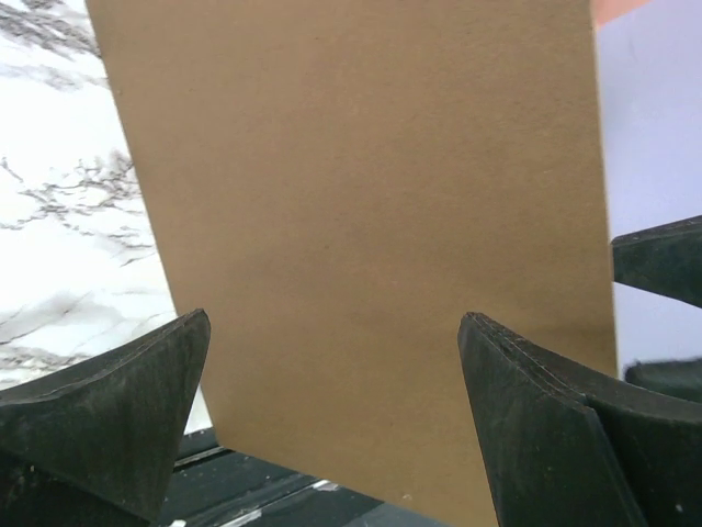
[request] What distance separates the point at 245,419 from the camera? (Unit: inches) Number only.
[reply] 13.2
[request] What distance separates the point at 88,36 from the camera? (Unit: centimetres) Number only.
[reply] 29.6
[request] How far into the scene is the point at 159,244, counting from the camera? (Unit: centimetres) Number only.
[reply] 32.9
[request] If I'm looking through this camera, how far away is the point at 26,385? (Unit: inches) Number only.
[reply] 3.3
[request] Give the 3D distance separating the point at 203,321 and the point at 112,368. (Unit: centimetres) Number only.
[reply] 5.2
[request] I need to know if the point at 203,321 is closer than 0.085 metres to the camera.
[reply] Nope
